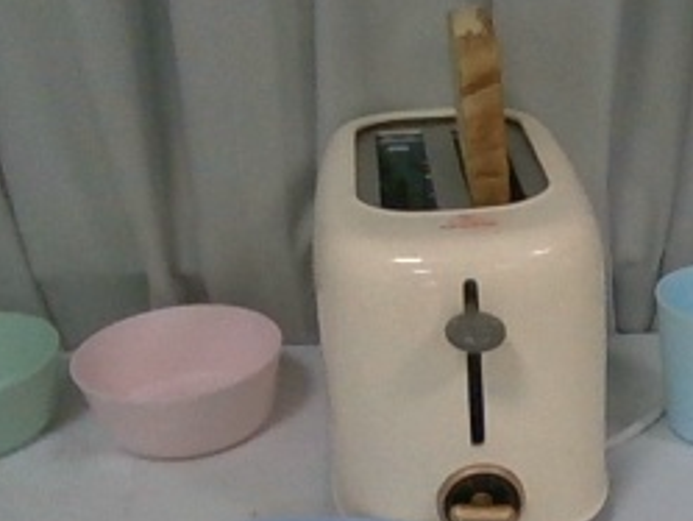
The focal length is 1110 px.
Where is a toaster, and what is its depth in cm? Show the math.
Location: (460, 310)
Edge pixels: (321, 328), (605, 328)
Span in pixels = 605 - 321 = 284 px
Physical span ≈ 12.7 cm
Distance = focal length * physical span / span in pixels = 1110 * 12.7 / 284 = 49.6 cm
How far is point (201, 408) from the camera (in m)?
0.61
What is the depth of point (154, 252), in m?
0.67
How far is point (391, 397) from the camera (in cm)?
48.7
